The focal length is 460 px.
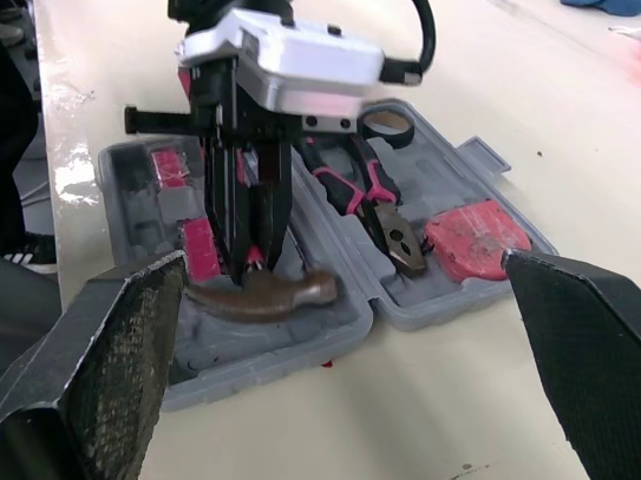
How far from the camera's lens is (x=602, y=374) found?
7.1cm

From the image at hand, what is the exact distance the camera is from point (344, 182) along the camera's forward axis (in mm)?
309

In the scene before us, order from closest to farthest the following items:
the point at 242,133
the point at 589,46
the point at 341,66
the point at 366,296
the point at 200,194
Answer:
the point at 341,66, the point at 242,133, the point at 366,296, the point at 200,194, the point at 589,46

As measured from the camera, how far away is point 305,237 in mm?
278

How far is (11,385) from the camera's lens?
0.056 m

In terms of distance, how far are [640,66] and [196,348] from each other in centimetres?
59.7

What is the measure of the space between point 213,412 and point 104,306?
0.174 m

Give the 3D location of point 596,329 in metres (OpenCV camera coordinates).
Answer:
(0.042, 0.014, 0.072)

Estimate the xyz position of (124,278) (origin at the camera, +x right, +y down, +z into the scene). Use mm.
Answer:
(-32, 6, 73)

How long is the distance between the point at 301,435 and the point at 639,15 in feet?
2.434

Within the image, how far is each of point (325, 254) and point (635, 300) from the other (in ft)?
0.673

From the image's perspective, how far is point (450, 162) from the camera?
0.345 metres

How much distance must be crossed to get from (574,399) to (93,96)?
445mm

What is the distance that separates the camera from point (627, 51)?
57.9 centimetres

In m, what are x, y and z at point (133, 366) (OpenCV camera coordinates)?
(-0.029, 0.019, 0.070)

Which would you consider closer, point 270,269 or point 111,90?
point 270,269

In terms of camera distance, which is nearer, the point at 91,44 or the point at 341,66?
the point at 341,66

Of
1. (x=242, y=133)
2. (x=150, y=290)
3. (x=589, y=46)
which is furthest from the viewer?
(x=589, y=46)

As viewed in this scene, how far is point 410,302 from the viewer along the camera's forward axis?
25.8 cm

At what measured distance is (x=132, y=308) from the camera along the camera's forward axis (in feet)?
0.235

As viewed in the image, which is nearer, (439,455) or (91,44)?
(439,455)

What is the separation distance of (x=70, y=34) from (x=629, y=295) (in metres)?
0.584

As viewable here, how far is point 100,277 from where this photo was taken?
2.89 inches
